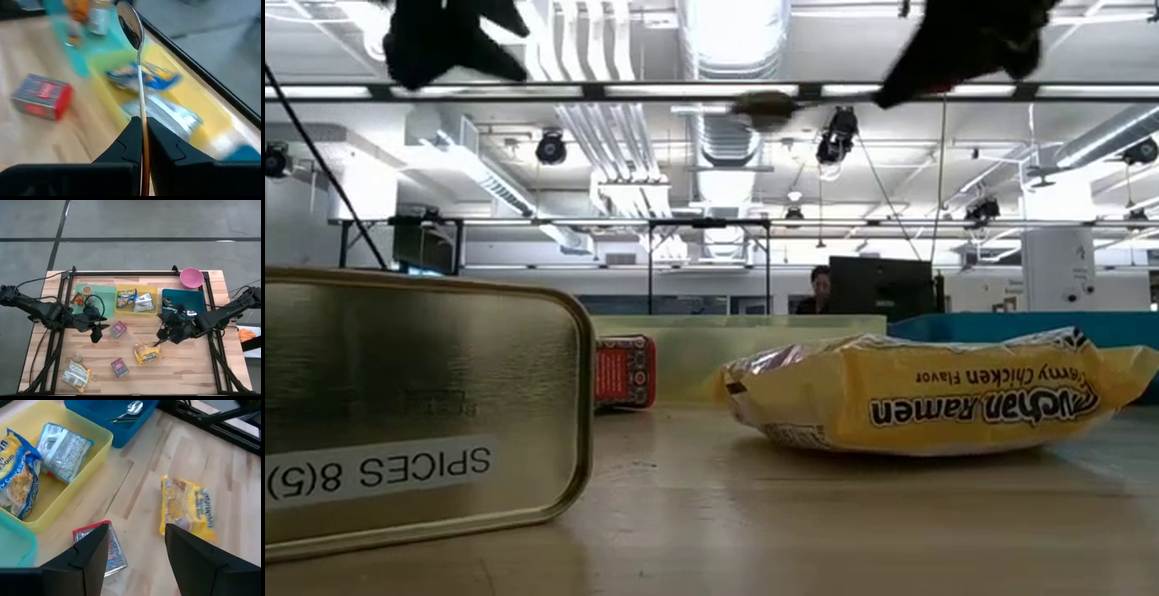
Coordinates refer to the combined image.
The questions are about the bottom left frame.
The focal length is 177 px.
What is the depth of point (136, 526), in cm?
35.4
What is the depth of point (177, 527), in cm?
9.8
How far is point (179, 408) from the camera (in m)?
0.594
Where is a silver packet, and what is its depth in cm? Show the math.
Position in the image: (63, 449)
Edges: (38, 441), (82, 463)
Apparent span = √((82 - 38)² + (463 - 441)²) = 49 px
True span ≈ 9.9 cm
Depth = focal length × true span / apparent span = 177 × 9.9 / 49 = 35.8 cm
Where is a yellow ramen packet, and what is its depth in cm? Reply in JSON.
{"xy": [189, 506], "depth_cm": 36.2}
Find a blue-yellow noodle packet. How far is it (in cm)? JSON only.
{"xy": [4, 476], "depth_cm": 29.1}
